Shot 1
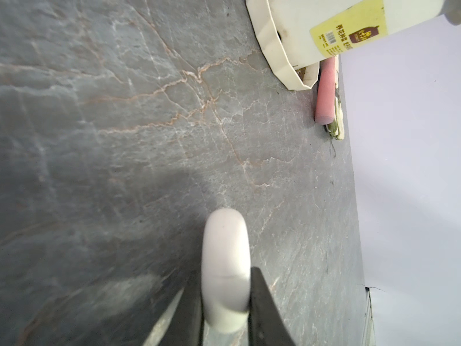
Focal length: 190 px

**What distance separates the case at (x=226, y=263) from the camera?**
0.08 m

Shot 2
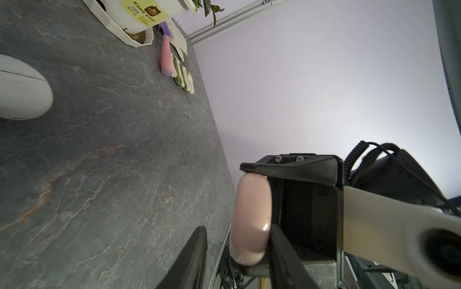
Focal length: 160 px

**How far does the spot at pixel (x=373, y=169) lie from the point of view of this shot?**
0.16 m

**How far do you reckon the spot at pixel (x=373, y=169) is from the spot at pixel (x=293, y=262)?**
0.14 m

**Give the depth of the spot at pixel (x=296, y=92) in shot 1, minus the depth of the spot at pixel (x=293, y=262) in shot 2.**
0.19 m

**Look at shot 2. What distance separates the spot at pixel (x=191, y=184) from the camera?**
0.39 m

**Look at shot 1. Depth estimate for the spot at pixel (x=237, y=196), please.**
0.14 m

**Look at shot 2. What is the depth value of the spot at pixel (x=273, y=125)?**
0.75 m

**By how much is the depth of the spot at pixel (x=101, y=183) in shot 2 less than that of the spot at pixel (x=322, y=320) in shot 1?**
0.07 m

